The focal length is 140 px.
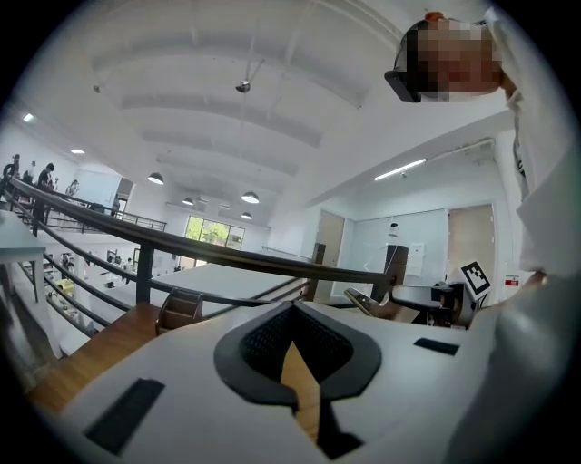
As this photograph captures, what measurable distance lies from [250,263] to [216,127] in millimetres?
4207

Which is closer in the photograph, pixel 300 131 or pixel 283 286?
pixel 283 286

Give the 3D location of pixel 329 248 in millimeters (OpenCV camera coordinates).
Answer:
(1146, 464, 3967)

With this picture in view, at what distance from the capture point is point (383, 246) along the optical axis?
3.138m

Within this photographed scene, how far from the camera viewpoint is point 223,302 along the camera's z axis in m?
0.550

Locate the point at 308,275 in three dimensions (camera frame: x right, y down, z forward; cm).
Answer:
(8.7, 21.8, 69.0)

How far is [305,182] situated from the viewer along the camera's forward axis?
348.3 centimetres

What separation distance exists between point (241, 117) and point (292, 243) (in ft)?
12.125

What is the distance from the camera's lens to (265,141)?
336.6 cm

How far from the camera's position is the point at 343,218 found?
13.722 ft

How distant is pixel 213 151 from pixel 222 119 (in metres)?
1.428

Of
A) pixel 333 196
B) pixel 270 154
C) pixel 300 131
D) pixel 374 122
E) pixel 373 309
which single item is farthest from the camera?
pixel 270 154

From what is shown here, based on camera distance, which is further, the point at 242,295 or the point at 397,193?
the point at 397,193

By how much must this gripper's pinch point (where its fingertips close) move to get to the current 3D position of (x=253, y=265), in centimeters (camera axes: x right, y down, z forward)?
(-17.6, 8.9, 48.0)

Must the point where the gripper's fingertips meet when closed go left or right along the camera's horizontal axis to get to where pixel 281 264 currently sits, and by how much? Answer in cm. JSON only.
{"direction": "left", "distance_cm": 5.3}

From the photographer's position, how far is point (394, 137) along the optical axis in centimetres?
112.7

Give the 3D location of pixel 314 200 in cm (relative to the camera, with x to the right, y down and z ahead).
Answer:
(50.2, -70.6, 289.8)

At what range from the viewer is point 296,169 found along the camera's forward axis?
14.587 ft

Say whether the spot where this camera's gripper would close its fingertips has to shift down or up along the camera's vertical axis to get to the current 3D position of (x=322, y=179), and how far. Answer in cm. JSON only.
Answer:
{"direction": "up", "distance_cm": 112.3}

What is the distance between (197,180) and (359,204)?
274.78 inches

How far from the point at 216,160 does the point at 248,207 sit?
354.5 centimetres

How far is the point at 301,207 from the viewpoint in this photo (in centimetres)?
371.5

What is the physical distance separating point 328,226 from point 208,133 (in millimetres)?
4500

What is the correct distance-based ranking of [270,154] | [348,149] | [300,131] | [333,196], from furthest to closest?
[270,154], [300,131], [333,196], [348,149]

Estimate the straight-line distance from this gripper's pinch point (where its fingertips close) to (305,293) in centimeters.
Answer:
252.7

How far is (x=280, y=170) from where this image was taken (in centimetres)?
450.9

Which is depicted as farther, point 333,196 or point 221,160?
point 221,160
